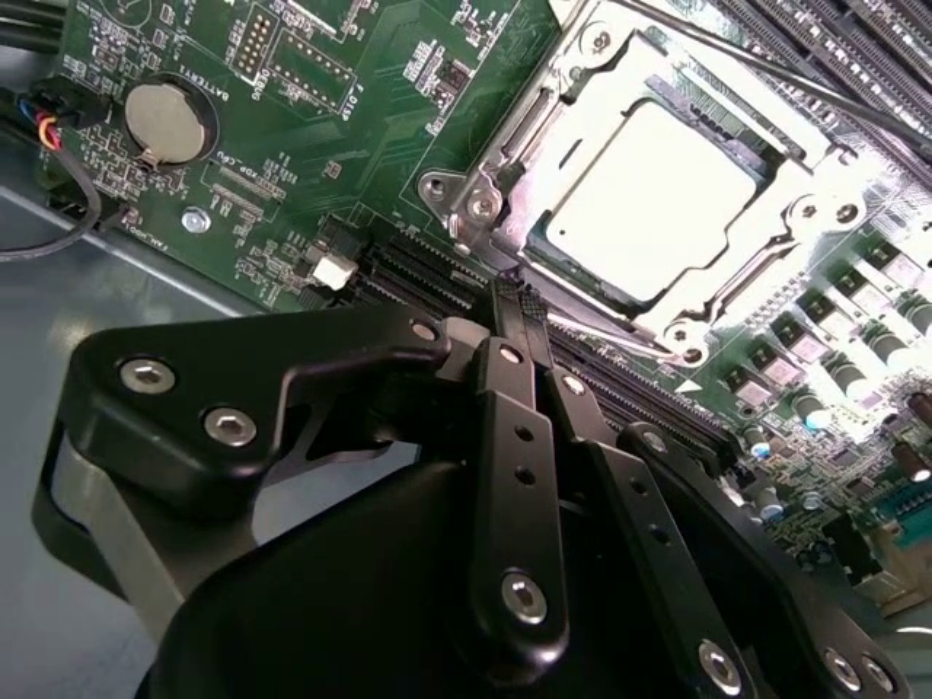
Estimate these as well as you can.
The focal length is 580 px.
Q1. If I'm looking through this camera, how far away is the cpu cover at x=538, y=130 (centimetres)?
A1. Its depth is about 13.9 centimetres.

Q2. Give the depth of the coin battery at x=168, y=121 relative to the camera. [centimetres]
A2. 14.3 centimetres or so.

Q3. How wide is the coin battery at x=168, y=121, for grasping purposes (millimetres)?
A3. 24 millimetres wide.

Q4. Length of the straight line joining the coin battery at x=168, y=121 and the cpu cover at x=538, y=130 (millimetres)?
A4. Approximately 92 millimetres.

